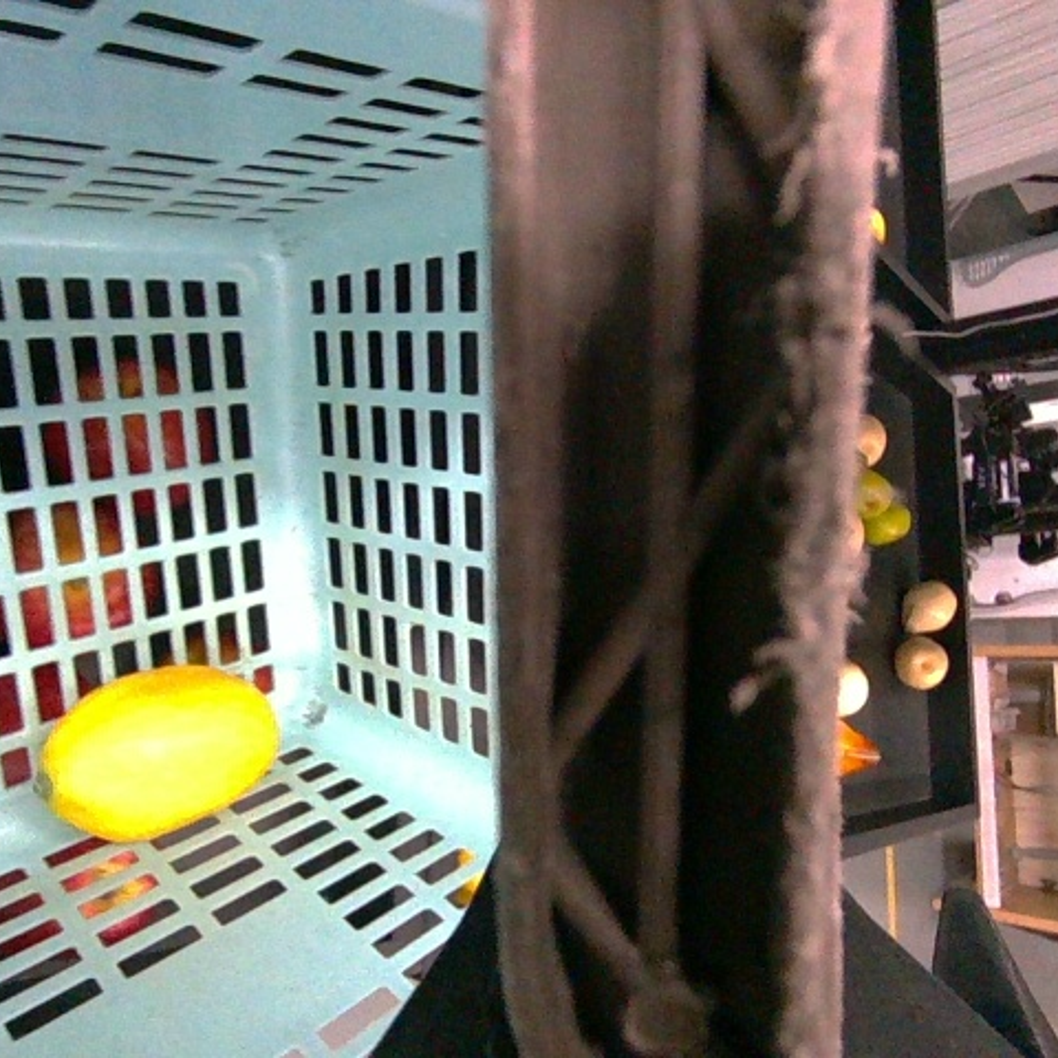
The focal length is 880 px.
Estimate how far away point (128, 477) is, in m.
0.31
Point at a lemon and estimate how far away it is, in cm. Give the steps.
Pixel: (164, 752)
Opposite edges: (127, 677), (189, 823)
Apparent size = √((189 - 127)² + (823 - 677)²) = 159 px
Physical size ≈ 5.5 cm
Distance = focal length · physical size / apparent size = 880 · 5.5 / 159 = 30.4 cm
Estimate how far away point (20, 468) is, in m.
0.29
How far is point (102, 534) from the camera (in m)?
0.31
